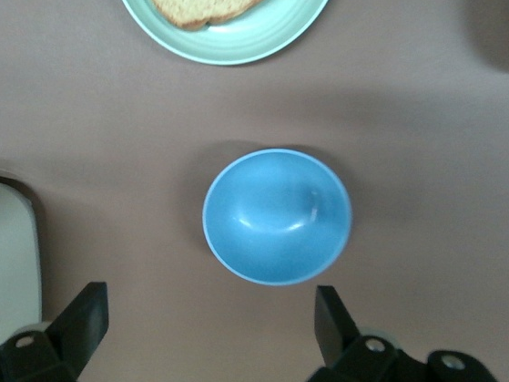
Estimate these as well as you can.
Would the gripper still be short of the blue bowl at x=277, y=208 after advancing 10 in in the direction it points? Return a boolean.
False
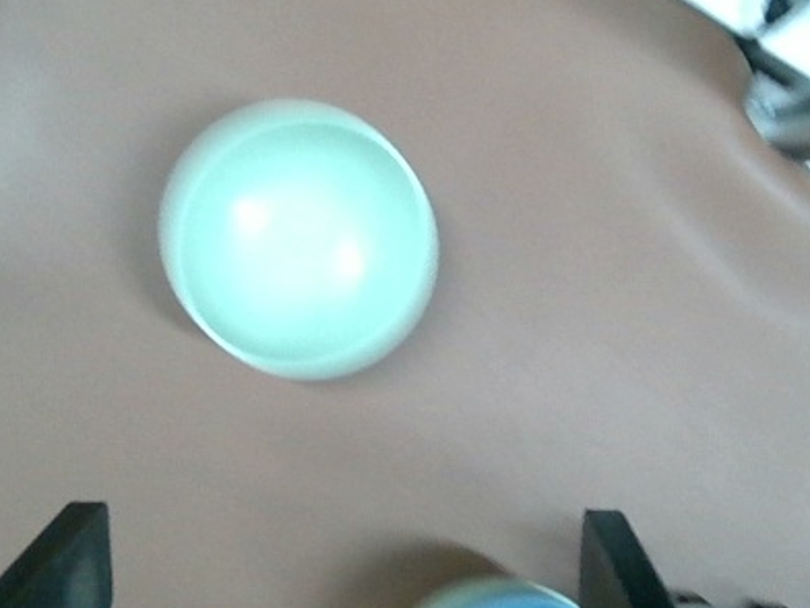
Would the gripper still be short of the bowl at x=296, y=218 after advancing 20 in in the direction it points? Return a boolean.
False
